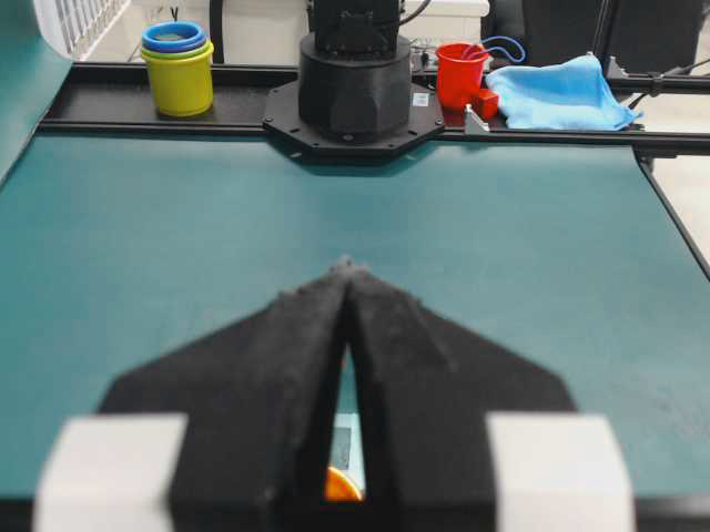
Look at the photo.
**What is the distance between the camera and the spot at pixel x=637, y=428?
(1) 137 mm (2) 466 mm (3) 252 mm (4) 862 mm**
2

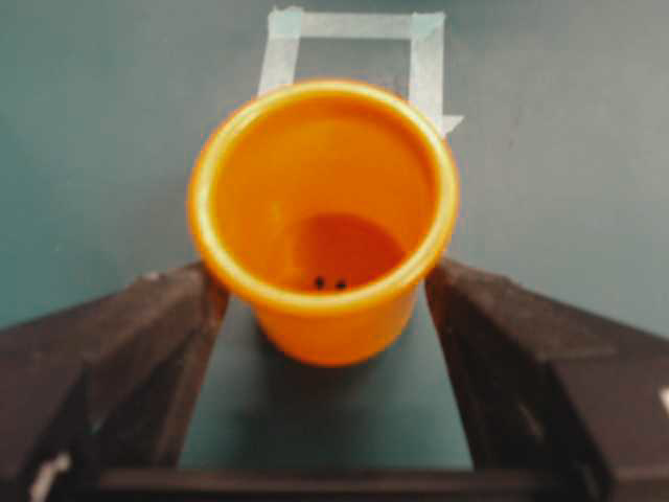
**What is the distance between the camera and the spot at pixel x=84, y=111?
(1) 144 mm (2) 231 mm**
2

